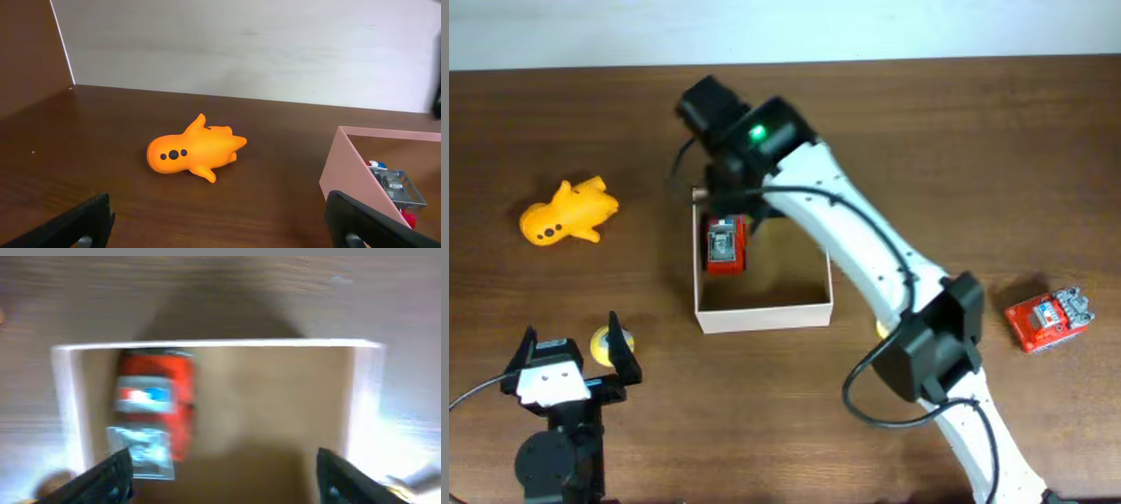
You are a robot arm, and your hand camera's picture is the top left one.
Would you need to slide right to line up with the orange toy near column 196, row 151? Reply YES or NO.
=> NO.
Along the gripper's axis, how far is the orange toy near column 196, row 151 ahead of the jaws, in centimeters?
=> Around 20.1 centimeters.
